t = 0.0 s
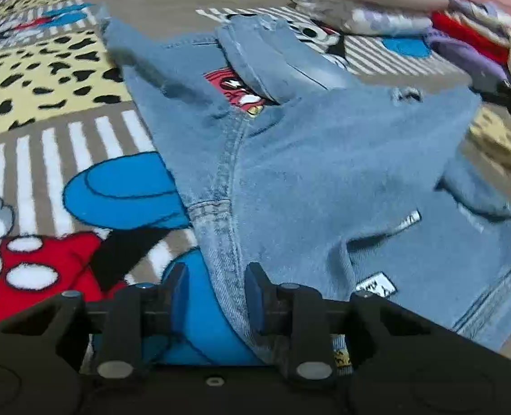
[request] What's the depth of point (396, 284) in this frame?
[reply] 172 millimeters from the camera.
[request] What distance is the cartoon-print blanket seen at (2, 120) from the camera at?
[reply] About 237 millimeters.
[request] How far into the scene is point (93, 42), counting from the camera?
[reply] About 369 millimeters.
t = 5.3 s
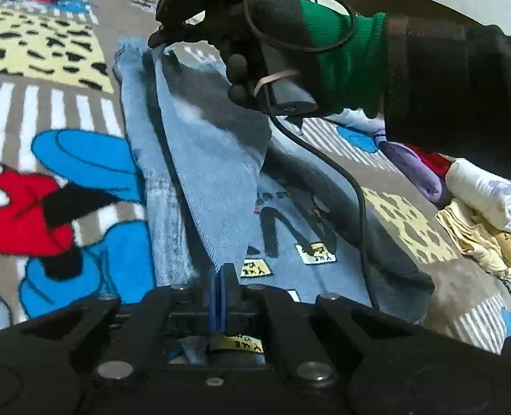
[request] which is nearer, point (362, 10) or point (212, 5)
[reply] The nearer one is point (212, 5).
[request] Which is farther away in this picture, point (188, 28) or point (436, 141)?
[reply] Point (188, 28) is further.
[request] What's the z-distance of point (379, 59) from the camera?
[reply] Approximately 210 millimeters.
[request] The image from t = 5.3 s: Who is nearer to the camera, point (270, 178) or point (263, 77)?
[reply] I'd say point (263, 77).
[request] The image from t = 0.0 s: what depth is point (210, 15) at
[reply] The depth is 469 millimeters.
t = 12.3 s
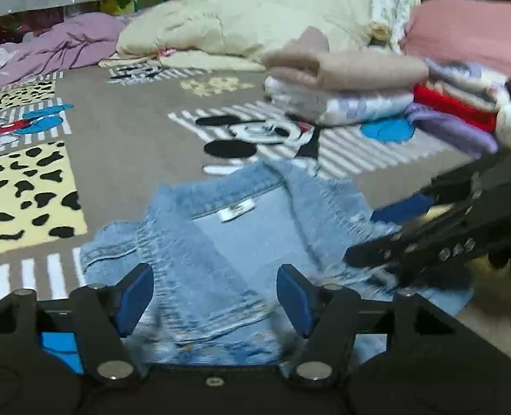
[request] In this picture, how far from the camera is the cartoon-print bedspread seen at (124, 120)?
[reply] Roughly 512 millimeters from the viewpoint.
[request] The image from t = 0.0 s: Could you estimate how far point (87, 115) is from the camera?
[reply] It's about 251 millimeters away.
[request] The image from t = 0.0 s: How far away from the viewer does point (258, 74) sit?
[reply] Close to 291 millimeters.
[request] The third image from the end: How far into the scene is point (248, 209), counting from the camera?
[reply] Roughly 182 millimeters.
